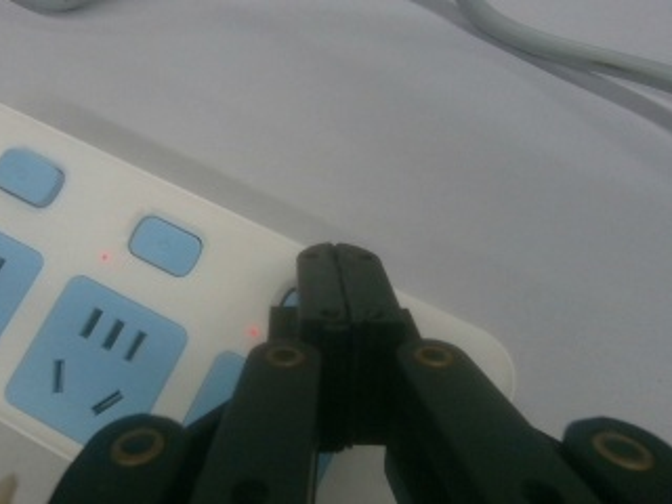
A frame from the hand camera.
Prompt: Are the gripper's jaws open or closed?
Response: The gripper's jaws are closed.

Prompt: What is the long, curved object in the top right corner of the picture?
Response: A light grey cable

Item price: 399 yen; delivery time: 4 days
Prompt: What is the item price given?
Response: 399 yen

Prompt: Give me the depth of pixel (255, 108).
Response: approximately 0.155 m

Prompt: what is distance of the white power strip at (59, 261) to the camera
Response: approximately 0.109 m

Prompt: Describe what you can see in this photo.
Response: A black gripper reaches in from the bottom of the view, over a white power strip with blue sockets and blue buttons. Small red lights glow on the strip, which lies on a plain pale surface. Part of a light-colored cable is visible at the top right.

